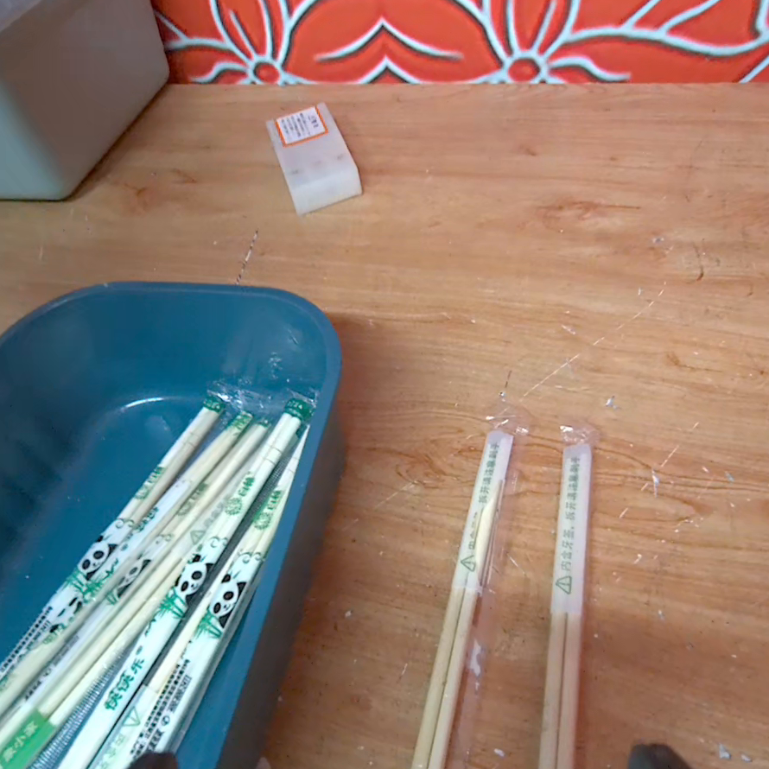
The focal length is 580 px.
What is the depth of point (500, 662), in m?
0.221
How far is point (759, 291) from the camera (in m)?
0.310
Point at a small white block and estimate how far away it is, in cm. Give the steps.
Location: (308, 142)
Opposite edges: (282, 169), (345, 146)
Apparent span = sqrt((345 - 282)^2 + (169 - 146)^2) = 67 px
Physical span ≈ 4.7 cm
Depth = focal length * physical span / apparent span = 580 * 4.7 / 67 = 40.7 cm
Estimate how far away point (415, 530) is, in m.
0.256
